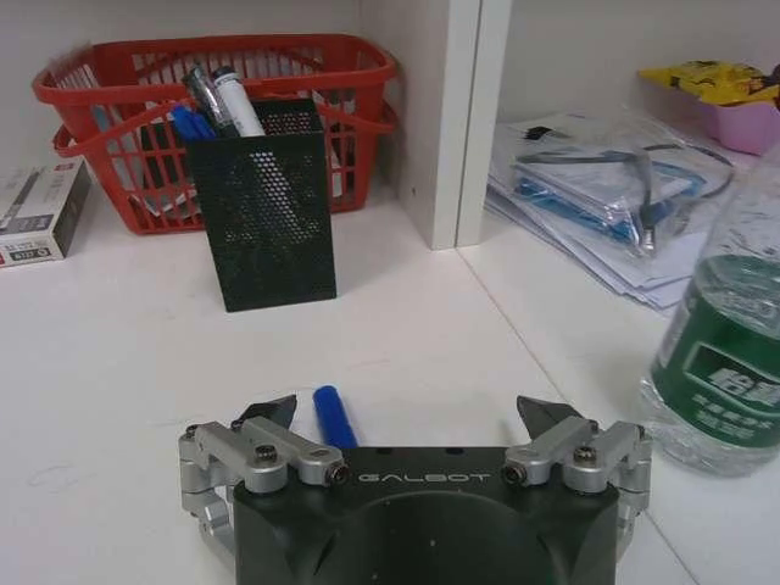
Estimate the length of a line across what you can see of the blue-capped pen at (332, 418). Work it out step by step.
Actual size ≈ 1.4 cm
Opposite edges: (317, 424), (346, 414)
Apparent size = √((346 - 317)² + (424 - 414)²) = 31 px
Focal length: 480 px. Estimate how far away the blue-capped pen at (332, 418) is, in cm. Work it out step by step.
Depth = focal length × actual size / apparent size = 480 × 1.4 / 31 = 21.7 cm
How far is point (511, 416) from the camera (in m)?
0.238
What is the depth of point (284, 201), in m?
0.268
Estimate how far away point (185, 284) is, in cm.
32.6
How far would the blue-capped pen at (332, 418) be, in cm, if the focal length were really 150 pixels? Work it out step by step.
Depth = focal length × actual size / apparent size = 150 × 1.4 / 31 = 6.8 cm
